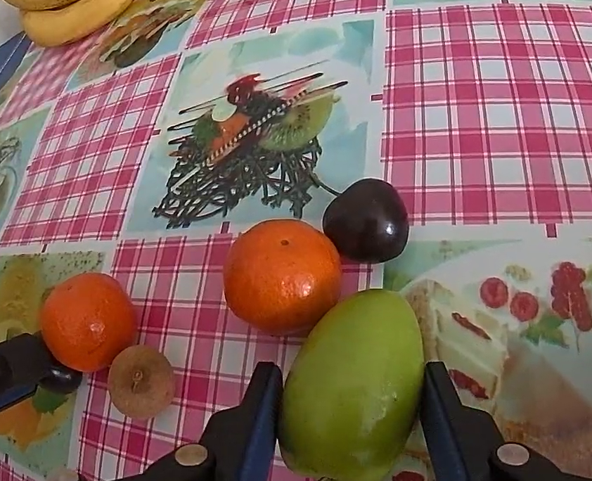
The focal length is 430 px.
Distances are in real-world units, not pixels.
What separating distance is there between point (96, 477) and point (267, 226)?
0.415ft

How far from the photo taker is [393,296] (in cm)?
11.2

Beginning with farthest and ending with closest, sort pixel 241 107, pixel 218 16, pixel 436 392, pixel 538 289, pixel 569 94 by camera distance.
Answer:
pixel 218 16 > pixel 241 107 > pixel 569 94 > pixel 538 289 > pixel 436 392

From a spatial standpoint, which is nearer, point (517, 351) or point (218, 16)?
point (517, 351)

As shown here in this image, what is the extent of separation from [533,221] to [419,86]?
7.6cm

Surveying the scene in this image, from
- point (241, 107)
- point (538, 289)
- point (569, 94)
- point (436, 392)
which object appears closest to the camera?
point (436, 392)

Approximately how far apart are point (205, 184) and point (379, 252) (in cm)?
8.9

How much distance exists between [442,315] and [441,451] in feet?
0.17

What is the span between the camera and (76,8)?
307mm

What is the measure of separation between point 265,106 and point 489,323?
0.443 feet

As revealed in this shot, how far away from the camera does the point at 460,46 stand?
0.553 ft

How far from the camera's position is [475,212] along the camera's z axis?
0.446ft

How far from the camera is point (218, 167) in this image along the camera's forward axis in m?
0.19

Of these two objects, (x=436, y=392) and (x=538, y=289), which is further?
(x=538, y=289)

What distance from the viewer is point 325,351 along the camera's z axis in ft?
0.34

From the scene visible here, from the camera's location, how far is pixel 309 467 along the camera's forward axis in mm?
95

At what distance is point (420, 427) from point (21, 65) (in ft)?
1.67

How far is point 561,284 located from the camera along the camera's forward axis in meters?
0.12

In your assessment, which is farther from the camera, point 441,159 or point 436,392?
point 441,159

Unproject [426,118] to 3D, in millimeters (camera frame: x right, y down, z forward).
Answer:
(50, -48, 159)

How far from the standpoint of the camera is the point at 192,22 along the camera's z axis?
0.25 m

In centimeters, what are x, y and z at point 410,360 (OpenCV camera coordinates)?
(2.8, 3.0, 10.2)

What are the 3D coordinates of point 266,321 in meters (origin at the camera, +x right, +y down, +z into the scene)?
(-0.009, 0.023, 0.123)
